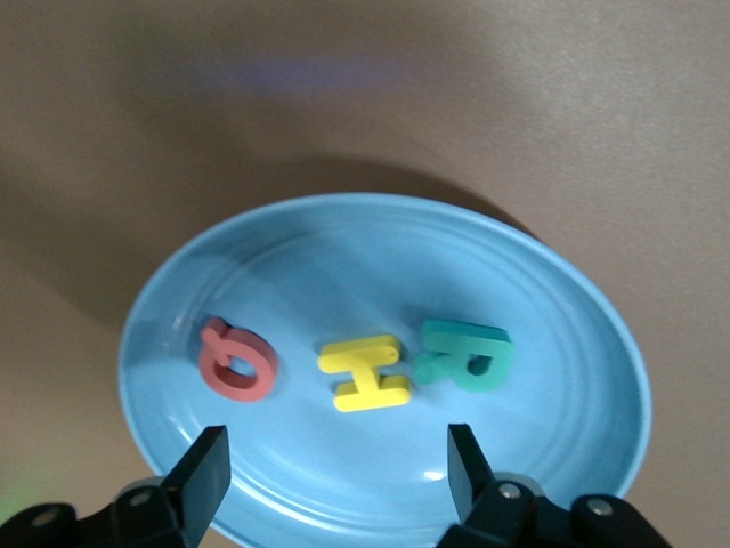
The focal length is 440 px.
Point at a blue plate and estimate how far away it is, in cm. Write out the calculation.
Position in the image: (313, 273)
Edge pixels: (120, 371), (643, 371)
Apparent size = 643 - 120 = 523 px
Physical size ≈ 18.1 cm
Distance = focal length * physical size / apparent size = 440 * 18.1 / 523 = 15.2 cm
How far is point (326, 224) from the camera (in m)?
0.142
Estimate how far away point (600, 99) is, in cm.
12.6
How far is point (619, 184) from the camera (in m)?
0.136
